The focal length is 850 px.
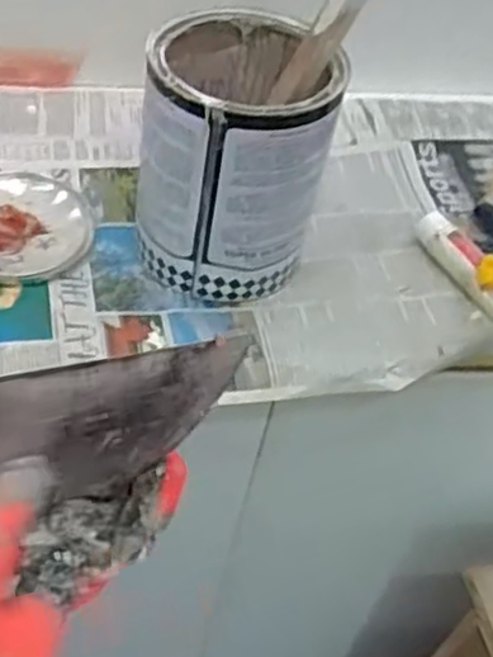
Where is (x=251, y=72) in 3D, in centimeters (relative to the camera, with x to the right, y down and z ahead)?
(0.4, -24.1, 79.7)

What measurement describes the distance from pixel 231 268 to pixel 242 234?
40mm

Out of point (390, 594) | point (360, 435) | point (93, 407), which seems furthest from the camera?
point (390, 594)

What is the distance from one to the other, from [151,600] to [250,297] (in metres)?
0.564

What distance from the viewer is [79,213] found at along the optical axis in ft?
2.730

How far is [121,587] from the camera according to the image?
1140mm

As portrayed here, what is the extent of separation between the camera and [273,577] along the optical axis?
1.160 m

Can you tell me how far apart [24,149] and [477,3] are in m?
0.564

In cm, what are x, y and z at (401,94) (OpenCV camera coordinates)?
(19.3, -29.6, 109.1)

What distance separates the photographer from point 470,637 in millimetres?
926

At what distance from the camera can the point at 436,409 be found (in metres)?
0.872

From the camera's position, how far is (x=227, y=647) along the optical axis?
128.1cm

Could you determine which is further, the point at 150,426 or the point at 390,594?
the point at 390,594

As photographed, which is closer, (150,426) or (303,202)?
(150,426)

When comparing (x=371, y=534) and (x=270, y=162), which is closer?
(x=270, y=162)

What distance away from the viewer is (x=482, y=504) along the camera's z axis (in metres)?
1.049

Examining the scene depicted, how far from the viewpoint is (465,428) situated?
911 mm

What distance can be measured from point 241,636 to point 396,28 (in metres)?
0.867

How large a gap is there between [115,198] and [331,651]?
2.675ft

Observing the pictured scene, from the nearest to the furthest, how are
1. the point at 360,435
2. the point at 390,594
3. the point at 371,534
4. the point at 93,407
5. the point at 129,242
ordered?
the point at 93,407 < the point at 129,242 < the point at 360,435 < the point at 371,534 < the point at 390,594

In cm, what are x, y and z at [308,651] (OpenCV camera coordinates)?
(9.1, 49.0, 131.7)

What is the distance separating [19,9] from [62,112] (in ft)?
0.638

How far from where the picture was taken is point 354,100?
3.417 ft
